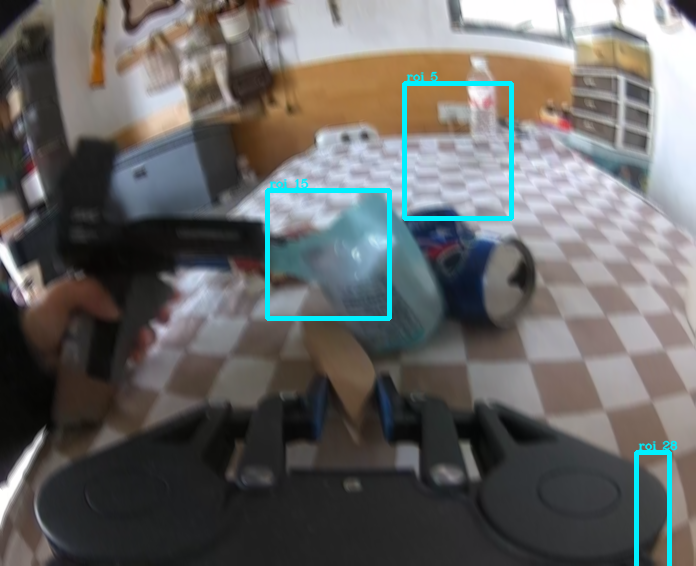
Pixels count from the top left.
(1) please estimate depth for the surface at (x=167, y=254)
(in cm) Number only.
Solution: 16.1
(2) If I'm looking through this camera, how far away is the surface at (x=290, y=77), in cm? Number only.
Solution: 122.9
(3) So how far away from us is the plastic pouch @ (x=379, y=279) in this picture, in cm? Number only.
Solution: 15.3
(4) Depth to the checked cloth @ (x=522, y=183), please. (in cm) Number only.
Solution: 42.5
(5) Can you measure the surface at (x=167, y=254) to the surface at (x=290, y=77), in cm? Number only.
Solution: 149.4
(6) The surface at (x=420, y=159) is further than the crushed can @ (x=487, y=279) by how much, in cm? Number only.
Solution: 39.8
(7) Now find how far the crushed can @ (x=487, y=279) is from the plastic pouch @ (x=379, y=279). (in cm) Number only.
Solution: 6.4
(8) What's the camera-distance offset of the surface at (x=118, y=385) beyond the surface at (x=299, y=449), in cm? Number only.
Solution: 2.5
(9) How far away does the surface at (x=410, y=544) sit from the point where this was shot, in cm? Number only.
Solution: 3.9
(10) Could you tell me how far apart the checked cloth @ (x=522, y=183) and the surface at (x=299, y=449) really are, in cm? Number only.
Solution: 47.1
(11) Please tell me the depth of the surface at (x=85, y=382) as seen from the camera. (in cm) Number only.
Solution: 15.0
